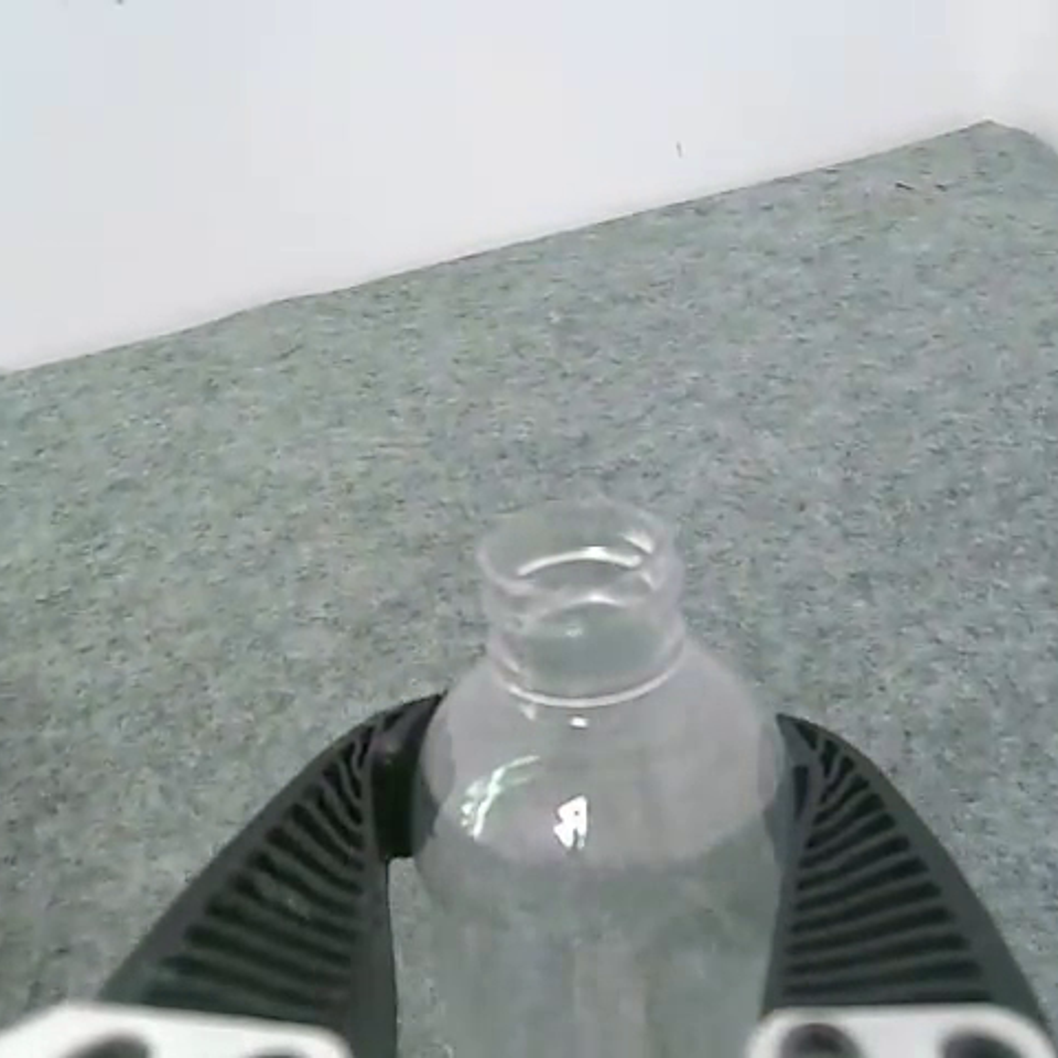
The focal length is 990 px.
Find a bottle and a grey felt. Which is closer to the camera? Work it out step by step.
Bottle: at (600, 814), depth ≈ 11.2 cm
Grey felt: at (184, 552), depth ≈ 32.3 cm
Compare the depths: 11.2 < 32.3
Answer: bottle
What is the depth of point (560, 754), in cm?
11.3
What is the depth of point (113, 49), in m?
0.34
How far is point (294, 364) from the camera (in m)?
0.39
